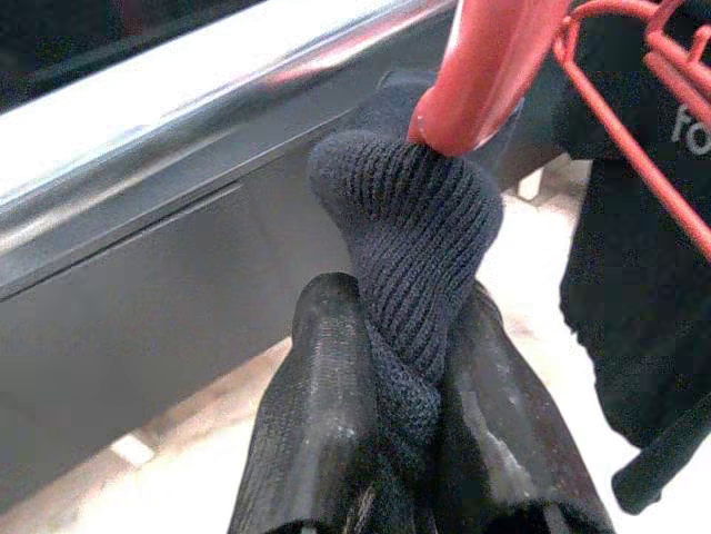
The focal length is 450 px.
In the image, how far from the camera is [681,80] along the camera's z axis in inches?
9.71

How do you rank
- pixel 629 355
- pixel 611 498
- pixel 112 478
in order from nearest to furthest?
pixel 629 355
pixel 611 498
pixel 112 478

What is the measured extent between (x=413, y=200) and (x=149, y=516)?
3.187 ft

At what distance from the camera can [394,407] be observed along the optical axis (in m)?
0.07

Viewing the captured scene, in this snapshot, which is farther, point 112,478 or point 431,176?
point 112,478

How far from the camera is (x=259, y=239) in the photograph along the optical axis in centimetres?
62.3

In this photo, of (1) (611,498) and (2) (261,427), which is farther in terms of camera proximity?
(1) (611,498)

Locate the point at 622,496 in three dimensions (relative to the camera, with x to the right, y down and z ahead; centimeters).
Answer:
(30.1, 27.0, 50.9)

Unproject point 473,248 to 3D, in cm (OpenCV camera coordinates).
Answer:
(1.8, -0.2, 6.9)

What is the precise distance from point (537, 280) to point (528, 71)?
1.05 meters

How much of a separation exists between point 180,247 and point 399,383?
1.804 ft

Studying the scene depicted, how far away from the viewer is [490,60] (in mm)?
64

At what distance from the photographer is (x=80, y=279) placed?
0.52m

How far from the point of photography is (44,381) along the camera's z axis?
0.57 m

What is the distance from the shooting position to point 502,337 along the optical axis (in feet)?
0.22

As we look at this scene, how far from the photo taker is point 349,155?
0.07 meters

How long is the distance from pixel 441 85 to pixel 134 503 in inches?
39.65

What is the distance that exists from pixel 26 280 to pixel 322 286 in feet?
1.78

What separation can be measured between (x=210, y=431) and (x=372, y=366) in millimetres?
957

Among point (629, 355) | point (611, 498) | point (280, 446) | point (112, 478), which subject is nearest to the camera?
point (280, 446)

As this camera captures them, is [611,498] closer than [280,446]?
No

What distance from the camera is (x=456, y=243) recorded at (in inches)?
2.68

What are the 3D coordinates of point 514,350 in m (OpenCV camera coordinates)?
(0.023, 0.013, 0.067)
